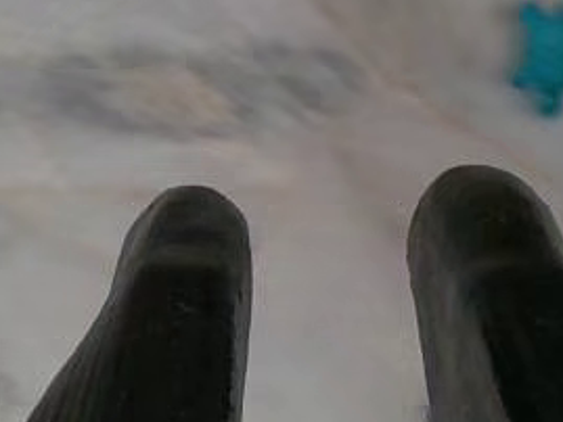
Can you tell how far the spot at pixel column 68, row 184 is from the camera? 65.3 cm.
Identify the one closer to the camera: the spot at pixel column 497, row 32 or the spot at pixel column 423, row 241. The spot at pixel column 423, row 241.
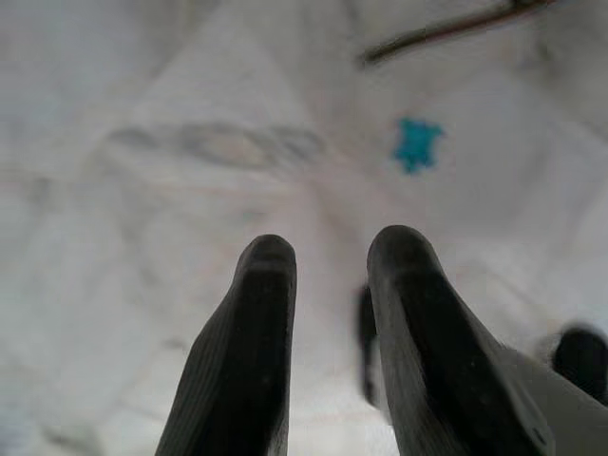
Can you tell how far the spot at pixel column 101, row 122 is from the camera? 75.4 cm.
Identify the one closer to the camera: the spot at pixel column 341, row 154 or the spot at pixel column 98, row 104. The spot at pixel column 341, row 154.
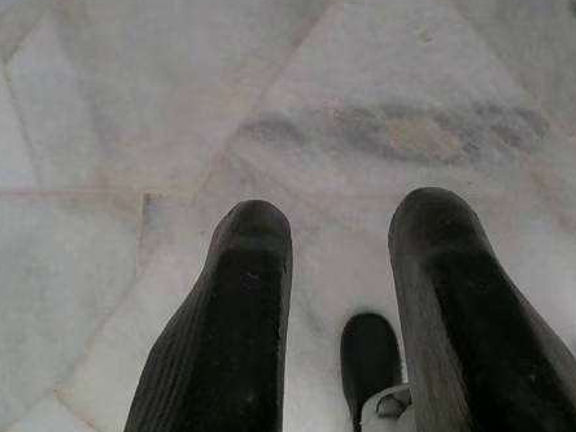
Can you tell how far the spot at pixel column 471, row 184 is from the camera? 61.4 cm.
